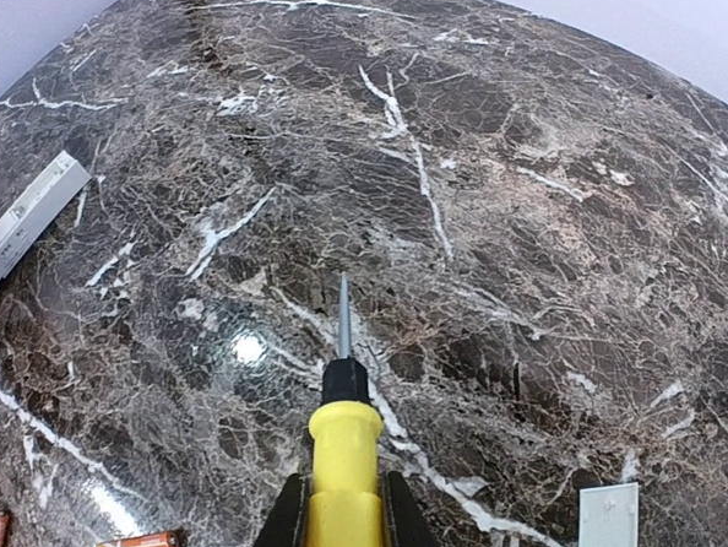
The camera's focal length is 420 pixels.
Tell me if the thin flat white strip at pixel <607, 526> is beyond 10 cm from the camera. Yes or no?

Yes

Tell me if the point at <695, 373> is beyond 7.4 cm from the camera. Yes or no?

Yes

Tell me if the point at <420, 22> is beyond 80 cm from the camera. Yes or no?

No

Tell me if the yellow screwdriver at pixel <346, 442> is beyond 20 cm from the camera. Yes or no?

No

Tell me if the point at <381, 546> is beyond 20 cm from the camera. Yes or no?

No

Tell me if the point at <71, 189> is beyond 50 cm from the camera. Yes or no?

No

